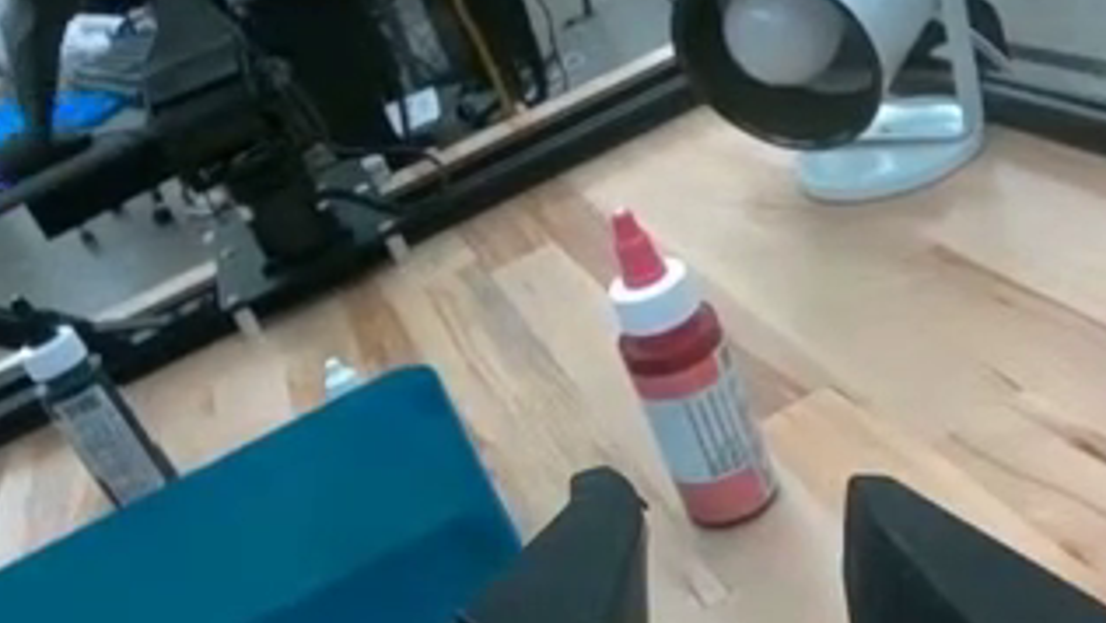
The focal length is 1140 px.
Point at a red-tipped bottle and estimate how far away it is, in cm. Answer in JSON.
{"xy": [677, 351], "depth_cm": 36.9}
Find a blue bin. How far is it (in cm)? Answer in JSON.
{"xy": [208, 617], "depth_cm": 44.7}
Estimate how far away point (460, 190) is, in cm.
77.8
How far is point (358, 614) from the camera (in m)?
0.435
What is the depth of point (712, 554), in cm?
39.6
